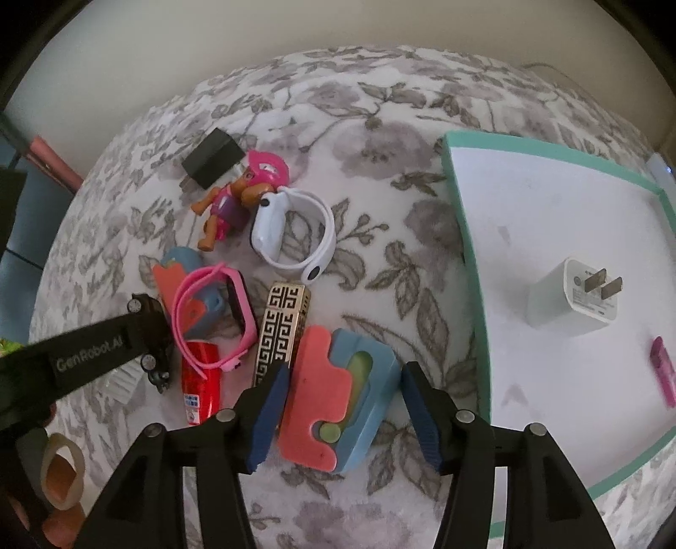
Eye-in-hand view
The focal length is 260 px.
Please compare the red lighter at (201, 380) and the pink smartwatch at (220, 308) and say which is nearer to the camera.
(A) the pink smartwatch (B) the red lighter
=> B
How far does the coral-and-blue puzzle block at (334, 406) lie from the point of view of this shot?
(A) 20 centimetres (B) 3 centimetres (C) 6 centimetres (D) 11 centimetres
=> D
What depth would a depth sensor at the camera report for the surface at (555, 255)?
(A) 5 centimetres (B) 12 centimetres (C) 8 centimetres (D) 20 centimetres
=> B
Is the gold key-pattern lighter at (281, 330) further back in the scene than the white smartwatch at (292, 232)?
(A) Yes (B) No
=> B
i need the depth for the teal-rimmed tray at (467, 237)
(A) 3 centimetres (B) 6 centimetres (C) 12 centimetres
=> C
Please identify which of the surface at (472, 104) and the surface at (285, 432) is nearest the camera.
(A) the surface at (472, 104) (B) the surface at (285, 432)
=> B
